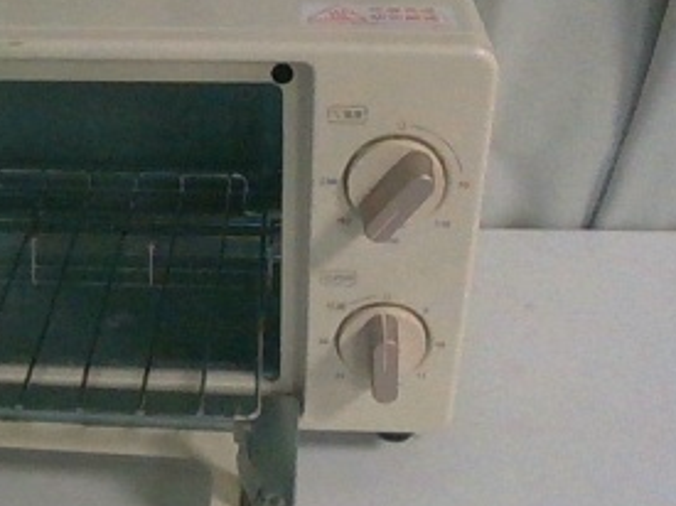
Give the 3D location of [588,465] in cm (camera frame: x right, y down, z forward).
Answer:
(11.1, 9.5, 46.4)

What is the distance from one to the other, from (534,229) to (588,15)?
0.467ft

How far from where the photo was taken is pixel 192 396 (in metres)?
0.418

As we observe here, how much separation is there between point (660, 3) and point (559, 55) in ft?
0.191

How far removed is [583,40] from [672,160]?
10.1cm

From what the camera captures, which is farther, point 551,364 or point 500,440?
point 551,364

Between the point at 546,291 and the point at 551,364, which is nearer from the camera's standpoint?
the point at 551,364

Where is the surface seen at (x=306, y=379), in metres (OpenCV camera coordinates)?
(-0.014, 0.052, 0.408)

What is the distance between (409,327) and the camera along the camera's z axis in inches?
15.49

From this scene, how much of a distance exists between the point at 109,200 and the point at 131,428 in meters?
0.137

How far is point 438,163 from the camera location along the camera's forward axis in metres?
0.351

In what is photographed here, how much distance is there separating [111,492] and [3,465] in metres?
0.053

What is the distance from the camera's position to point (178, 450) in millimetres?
446

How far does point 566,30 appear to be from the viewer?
547mm

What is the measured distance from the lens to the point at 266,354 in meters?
0.427

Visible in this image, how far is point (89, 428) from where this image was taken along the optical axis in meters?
0.440

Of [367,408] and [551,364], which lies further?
[551,364]

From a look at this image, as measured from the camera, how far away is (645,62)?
22.26 inches

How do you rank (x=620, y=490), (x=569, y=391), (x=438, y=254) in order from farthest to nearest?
(x=569, y=391)
(x=620, y=490)
(x=438, y=254)

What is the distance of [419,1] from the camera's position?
0.365m

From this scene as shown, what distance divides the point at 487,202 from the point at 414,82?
29.6cm

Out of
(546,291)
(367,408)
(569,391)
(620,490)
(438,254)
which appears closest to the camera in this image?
(438,254)

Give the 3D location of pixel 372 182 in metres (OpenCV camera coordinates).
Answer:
(0.012, -0.025, 0.355)
